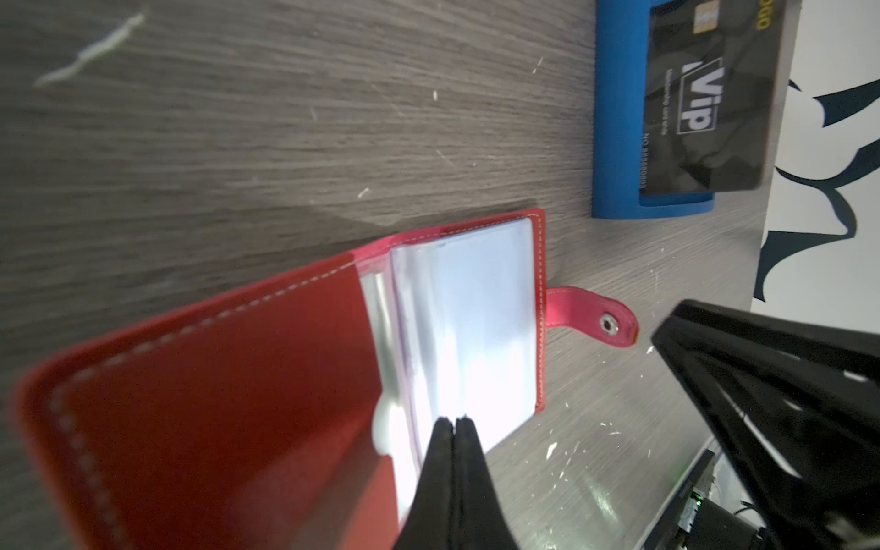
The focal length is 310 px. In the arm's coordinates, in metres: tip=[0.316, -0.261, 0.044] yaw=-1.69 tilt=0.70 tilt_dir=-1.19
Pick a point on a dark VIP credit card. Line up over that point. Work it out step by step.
Dark VIP credit card: pixel (713, 44)
Spot straight below the gripper: (401, 401)
Offset right in the image ≈ 0.143 m
Offset up in the image ≈ 0.138 m
Image right, in the arm's axes = (cos(yaw), sin(yaw)) = (cos(-1.69), sin(-1.69)) = (-0.119, -0.993)
Image up, in the arm's axes = (-sin(yaw), cos(yaw)) = (0.993, -0.119)
Move = offset right × image right + offset up × image up = 0.143 × (-0.119, -0.993) + 0.138 × (0.993, -0.119) = (0.120, -0.158) m
Target = tip + move = (0.316, -0.261) + (0.120, -0.158) = (0.436, -0.419) m
Length of the move = √(0.120² + (-0.158)²) = 0.198 m
Lined up before moving (within 0.02 m)? 0.198 ≥ 0.02, so no
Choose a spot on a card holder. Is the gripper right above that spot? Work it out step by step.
Card holder: pixel (215, 428)
Spot straight below the gripper: (401, 401)
Offset right in the image ≈ -0.055 m
Offset up in the image ≈ 0.014 m (measured parallel to the ground, though from here the point appears below the landing spot)
Image right, in the arm's axes = (cos(yaw), sin(yaw)) = (cos(-1.69), sin(-1.69)) = (-0.119, -0.993)
Image up, in the arm's axes = (-sin(yaw), cos(yaw)) = (0.993, -0.119)
Move = offset right × image right + offset up × image up = -0.055 × (-0.119, -0.993) + 0.014 × (0.993, -0.119) = (0.020, 0.053) m
Target = tip + move = (0.316, -0.261) + (0.020, 0.053) = (0.336, -0.208) m
Length of the move = √(0.020² + 0.053²) = 0.057 m
Lined up (within 0.02 m)? 0.057 ≥ 0.02, so no
